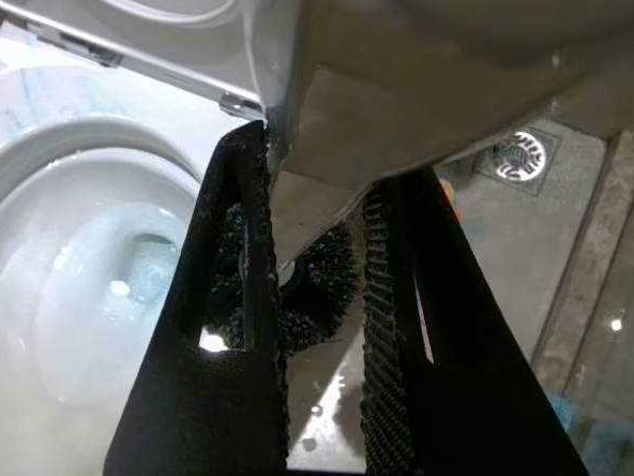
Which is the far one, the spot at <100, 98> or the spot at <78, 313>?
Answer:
the spot at <78, 313>
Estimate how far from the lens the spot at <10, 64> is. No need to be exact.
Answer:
approx. 66 centimeters
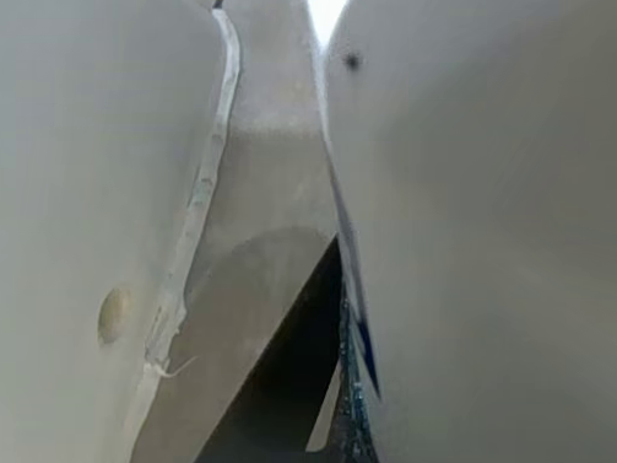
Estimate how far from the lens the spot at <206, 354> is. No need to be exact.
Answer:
approx. 27 centimeters
